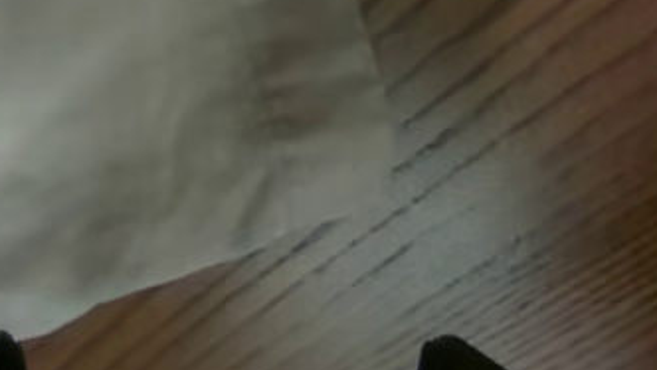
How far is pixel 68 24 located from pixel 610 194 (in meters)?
0.14

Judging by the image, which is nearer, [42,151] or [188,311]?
[42,151]

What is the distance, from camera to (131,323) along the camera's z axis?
181mm

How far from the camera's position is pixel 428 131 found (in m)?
0.17

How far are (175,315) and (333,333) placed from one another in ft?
0.15

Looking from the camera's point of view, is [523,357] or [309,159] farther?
[523,357]

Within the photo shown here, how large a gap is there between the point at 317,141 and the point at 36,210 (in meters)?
0.08

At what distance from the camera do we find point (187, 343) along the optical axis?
0.609ft

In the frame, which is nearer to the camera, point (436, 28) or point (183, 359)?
point (436, 28)

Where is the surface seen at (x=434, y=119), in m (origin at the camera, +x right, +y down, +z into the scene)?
(0.025, -0.016, 0.164)

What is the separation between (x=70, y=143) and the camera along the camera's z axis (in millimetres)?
155

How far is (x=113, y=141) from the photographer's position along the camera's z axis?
0.512 ft

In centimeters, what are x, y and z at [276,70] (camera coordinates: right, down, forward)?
(-1.3, -2.8, 15.4)

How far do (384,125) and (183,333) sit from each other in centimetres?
8.3

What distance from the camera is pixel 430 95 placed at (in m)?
0.16

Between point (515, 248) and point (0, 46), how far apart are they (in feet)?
0.47

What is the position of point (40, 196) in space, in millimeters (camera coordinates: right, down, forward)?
(-75, 3, 159)

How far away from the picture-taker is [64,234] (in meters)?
0.16

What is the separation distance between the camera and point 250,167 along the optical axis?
0.16 m

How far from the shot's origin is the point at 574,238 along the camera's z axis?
183mm

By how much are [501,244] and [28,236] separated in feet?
0.41
